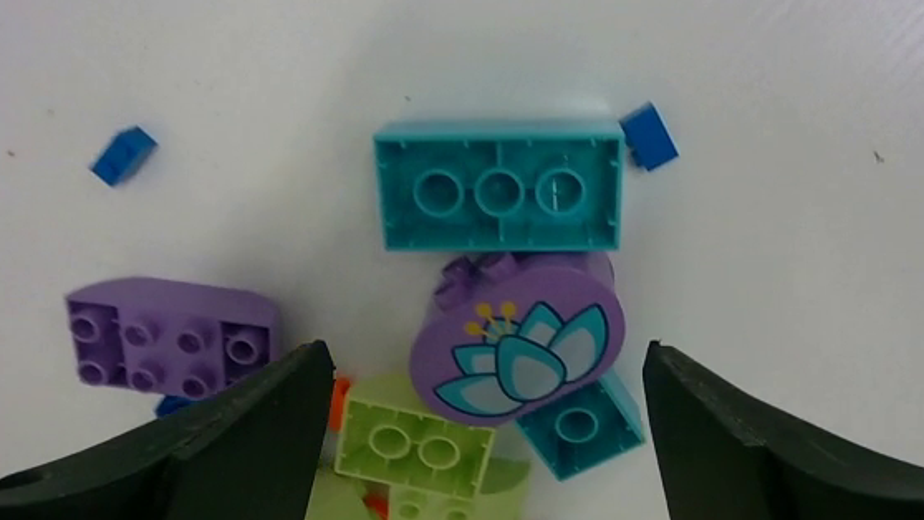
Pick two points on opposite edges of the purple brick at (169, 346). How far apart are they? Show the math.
Physical size ≈ 3.5 cm
Edge pixels: (163, 393), (179, 281)
Size in the image = sqrt((179 - 163)^2 + (393 - 281)^2) = 113 px
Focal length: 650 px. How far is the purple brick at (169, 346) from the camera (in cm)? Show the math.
Depth = focal length * physical size / size in the image = 650 * 3.5 / 113 = 20.1 cm
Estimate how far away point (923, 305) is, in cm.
19.9
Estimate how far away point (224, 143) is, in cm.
18.8
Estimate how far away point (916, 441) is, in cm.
22.1
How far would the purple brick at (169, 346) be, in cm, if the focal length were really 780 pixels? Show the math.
Depth = focal length * physical size / size in the image = 780 * 3.5 / 113 = 24.2 cm
